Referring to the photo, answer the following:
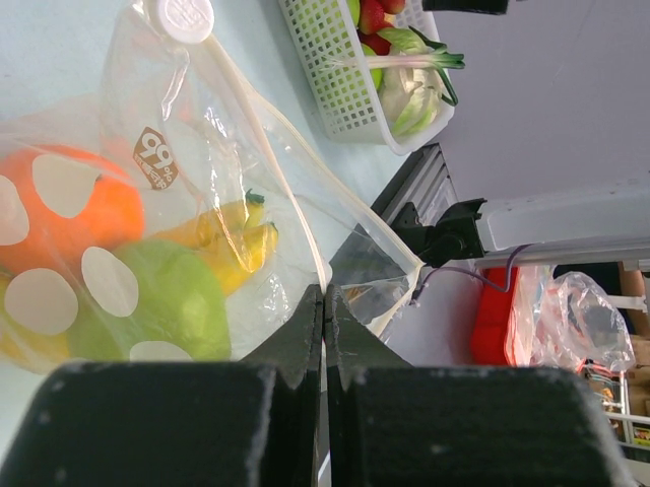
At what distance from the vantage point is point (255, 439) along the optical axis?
0.105 feet

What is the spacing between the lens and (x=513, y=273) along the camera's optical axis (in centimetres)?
91.4

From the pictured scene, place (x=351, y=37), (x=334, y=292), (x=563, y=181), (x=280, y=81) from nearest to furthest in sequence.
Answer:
(x=334, y=292) → (x=351, y=37) → (x=280, y=81) → (x=563, y=181)

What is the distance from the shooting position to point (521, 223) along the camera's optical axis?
49.2 cm

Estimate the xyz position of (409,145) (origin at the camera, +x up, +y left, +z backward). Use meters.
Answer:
(0.126, -0.101, -0.492)

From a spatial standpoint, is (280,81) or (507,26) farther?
(507,26)

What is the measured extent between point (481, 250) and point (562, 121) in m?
0.349

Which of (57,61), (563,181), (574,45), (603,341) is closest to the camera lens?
(57,61)

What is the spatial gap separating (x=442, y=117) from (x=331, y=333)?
0.529m

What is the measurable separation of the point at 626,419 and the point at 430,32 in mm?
3789

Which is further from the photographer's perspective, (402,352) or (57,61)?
(402,352)

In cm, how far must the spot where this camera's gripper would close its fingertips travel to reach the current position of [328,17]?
38.1

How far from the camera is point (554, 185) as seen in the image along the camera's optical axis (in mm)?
762

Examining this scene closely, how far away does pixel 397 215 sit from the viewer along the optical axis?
659 millimetres

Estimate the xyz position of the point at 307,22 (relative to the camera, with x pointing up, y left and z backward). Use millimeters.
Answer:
(256, 24, -450)

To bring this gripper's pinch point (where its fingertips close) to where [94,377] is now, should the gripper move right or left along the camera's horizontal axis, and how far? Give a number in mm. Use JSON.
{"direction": "left", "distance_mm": 18}

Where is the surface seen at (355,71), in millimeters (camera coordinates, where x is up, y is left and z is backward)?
(192, -30, -434)

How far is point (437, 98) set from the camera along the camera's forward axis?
510mm

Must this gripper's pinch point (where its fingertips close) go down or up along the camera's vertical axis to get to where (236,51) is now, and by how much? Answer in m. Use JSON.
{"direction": "up", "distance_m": 0.226}

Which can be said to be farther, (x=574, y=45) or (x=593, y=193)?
(x=574, y=45)

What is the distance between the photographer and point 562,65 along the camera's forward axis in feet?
2.106

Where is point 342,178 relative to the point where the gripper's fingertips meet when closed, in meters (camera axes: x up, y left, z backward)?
(0.113, -0.021, -0.401)

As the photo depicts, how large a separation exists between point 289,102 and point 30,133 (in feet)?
0.922

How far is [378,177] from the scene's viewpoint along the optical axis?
2.058 ft

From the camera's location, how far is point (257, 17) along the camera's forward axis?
0.448 m

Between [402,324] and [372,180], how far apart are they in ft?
0.774

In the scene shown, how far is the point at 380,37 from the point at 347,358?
0.514 m
